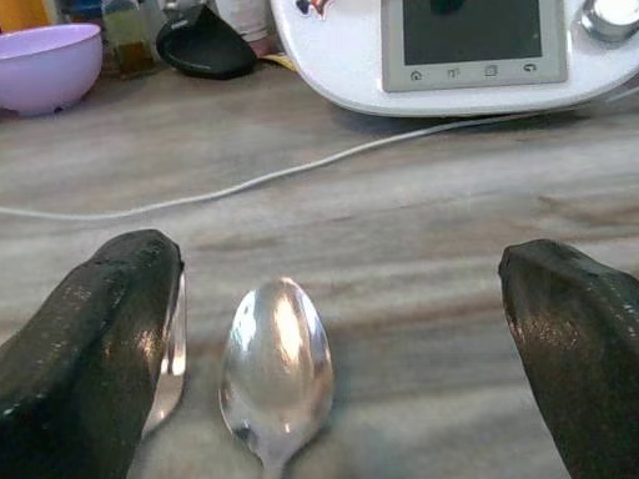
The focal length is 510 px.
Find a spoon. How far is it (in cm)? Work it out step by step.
Position in the image: (276, 389)
Edge pixels: (220, 401), (331, 401)
Apparent size = 331 - 220 = 111 px
Physical size ≈ 3.7 cm
Distance = focal length * physical size / apparent size = 510 * 3.7 / 111 = 17.0 cm
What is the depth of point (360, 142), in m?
0.361
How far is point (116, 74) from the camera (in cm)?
59.3
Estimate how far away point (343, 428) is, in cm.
16.7
